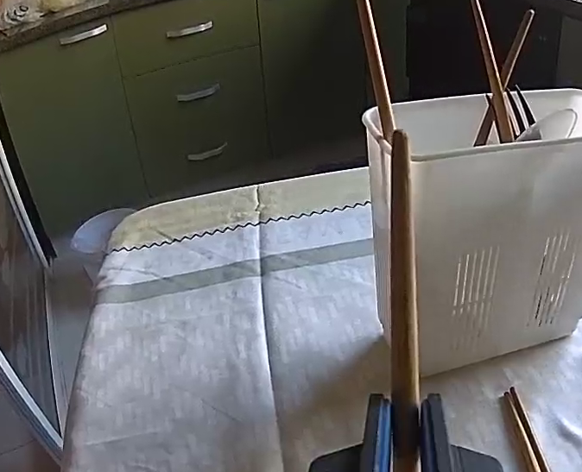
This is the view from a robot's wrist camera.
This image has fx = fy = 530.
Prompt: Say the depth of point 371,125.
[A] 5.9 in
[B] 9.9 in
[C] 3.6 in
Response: B

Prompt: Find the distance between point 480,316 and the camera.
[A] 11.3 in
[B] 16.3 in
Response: A

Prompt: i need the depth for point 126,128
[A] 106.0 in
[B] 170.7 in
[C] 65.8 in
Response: C

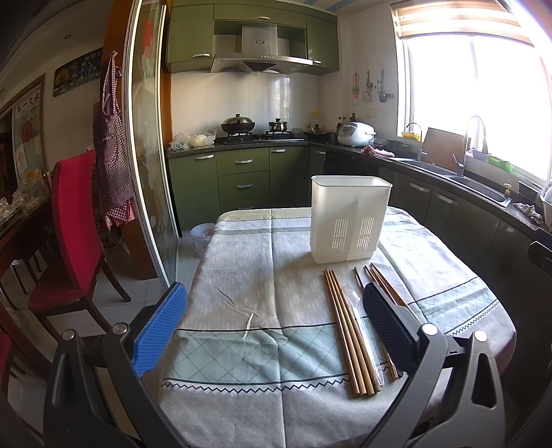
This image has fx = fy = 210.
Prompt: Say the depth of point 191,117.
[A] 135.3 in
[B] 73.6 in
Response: B

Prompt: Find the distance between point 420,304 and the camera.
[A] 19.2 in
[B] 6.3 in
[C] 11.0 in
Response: C

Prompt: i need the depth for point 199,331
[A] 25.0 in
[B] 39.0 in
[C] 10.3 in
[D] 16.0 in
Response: C

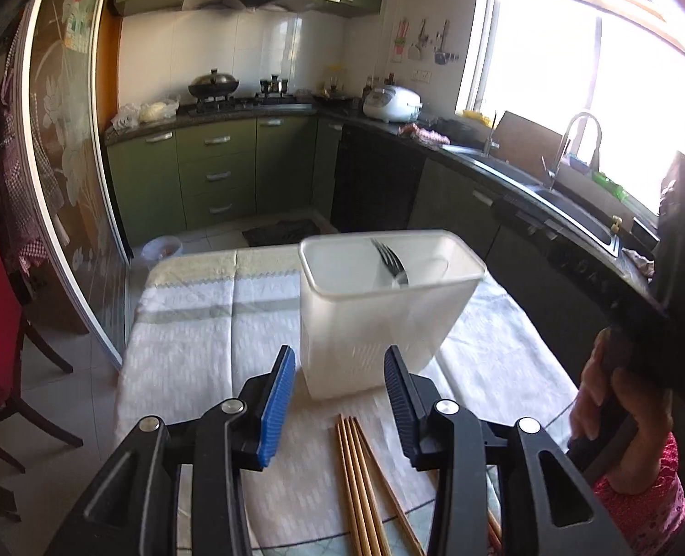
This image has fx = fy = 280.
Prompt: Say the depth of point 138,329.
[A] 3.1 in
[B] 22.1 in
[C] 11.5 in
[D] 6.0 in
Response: C

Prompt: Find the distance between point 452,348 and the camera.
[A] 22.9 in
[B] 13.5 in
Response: B

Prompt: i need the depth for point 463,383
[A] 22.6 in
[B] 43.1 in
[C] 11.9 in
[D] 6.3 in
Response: C

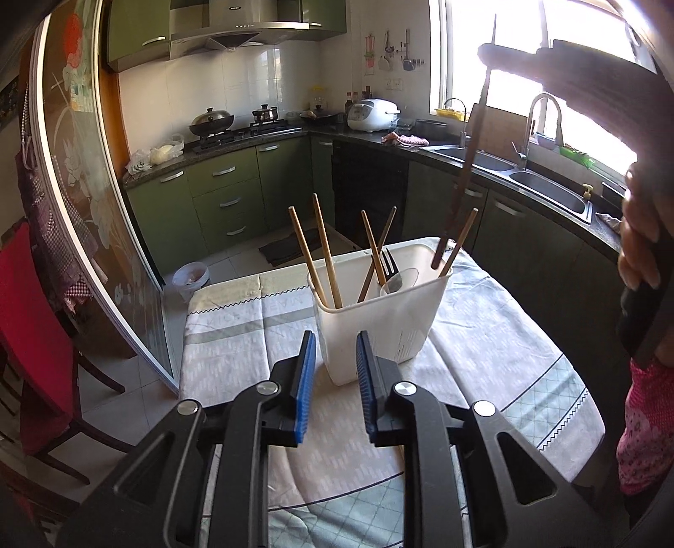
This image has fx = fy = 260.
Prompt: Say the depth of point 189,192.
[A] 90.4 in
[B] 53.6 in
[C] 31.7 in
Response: B

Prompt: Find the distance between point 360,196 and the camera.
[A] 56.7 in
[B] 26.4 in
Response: A

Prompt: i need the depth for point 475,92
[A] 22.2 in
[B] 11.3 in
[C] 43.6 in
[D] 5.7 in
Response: C

